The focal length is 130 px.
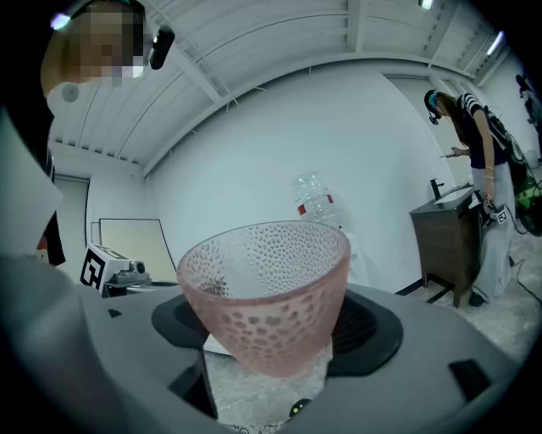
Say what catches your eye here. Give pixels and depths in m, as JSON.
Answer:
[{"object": "cup", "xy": [326, 212], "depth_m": 0.745}]

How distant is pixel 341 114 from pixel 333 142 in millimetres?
394

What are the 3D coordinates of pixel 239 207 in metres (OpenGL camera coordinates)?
(-0.323, 0.087, -1.240)

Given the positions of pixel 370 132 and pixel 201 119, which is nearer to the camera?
pixel 370 132

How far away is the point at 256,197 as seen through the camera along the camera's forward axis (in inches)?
47.25

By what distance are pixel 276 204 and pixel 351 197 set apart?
25.93 inches

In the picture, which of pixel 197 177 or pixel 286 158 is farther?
pixel 197 177

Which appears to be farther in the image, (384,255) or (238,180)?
(238,180)

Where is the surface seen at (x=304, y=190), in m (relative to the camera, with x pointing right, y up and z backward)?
(0.209, 0.166, -0.801)

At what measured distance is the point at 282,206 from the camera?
3.699 ft

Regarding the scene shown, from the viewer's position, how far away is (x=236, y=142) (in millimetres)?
1314

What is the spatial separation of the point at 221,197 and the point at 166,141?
4.379ft

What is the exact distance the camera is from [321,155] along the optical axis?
1.067m

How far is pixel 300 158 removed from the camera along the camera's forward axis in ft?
3.663

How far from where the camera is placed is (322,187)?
2.588 ft

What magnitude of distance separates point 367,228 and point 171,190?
94.49 inches

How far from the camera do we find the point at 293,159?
3.716 feet

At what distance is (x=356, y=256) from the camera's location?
2.112 feet
